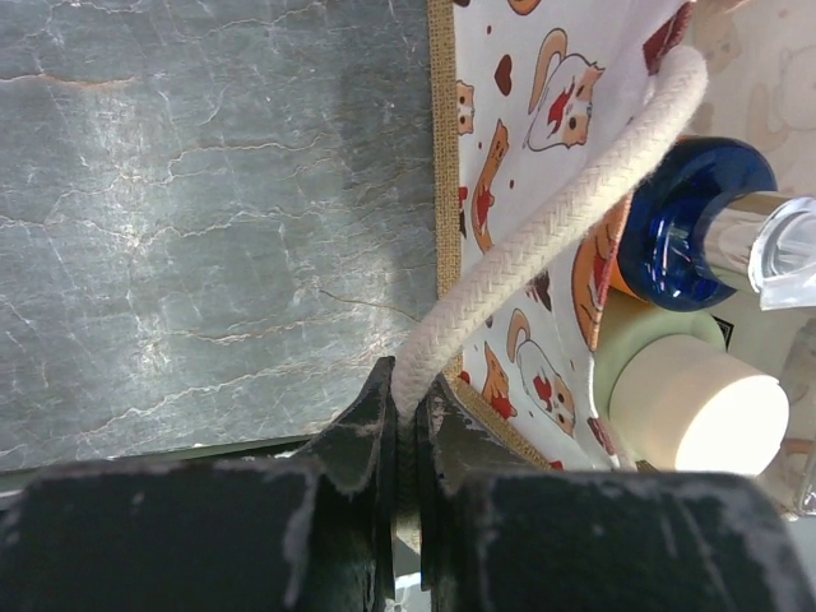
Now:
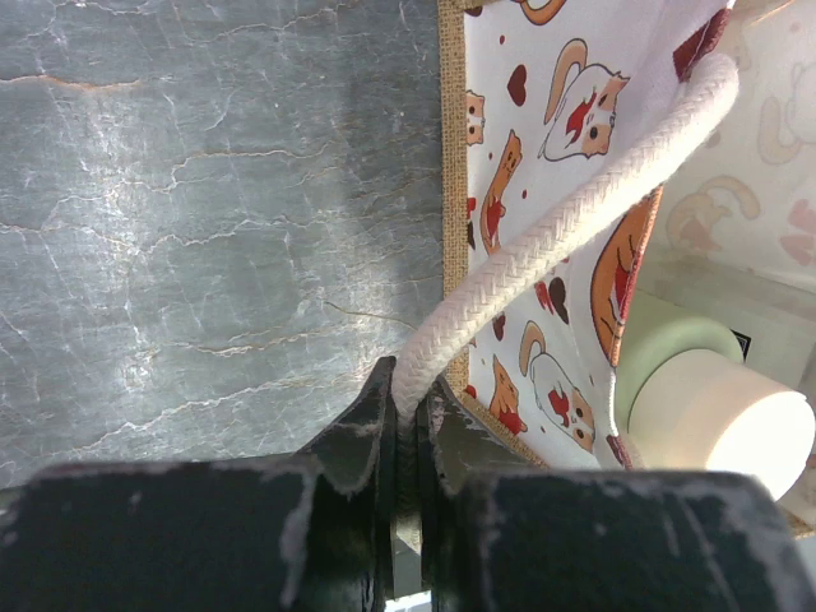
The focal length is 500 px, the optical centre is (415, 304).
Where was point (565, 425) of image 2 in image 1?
[549, 410]
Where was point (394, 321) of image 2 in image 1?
[388, 309]
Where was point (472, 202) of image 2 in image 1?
[463, 191]
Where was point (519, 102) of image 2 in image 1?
[505, 92]
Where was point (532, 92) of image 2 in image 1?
[517, 82]
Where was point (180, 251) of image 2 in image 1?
[178, 243]
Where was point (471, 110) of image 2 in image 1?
[461, 100]
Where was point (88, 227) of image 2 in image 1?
[89, 220]
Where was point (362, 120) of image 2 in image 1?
[353, 112]
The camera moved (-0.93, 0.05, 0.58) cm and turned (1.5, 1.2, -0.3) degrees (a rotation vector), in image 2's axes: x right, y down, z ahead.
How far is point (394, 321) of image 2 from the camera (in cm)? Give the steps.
Match in image 1: (388, 309)
Lens distortion: small
Corrected for the turn = (388, 309) rotated by (-1.5, -1.2, 0.3) degrees = (377, 322)
Parallax in x = 377 - 394 = -17 px
Pixels from centre = 377 - 415 = -38 px
Depth = (focal length * move right - pixels from centre * move ahead) / parallax = (500 * (-0.93) - (-38) * 0.58) / (-17) = (-465 - (-22.04)) / (-17) = -442.96 / (-17) = 26.1 cm
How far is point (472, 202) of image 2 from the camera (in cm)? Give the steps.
Match in image 1: (463, 191)
Lens distortion: small
Corrected for the turn = (463, 191) rotated by (-1.5, -1.2, 0.3) degrees = (453, 205)
Parallax in x = 453 - 472 = -19 px
Pixels from centre = 453 - 415 = 38 px
Depth = (focal length * move right - pixels from centre * move ahead) / parallax = (500 * (-0.93) - 38 * 0.58) / (-19) = (-465 - 22.04) / (-19) = -487.04 / (-19) = 25.6 cm
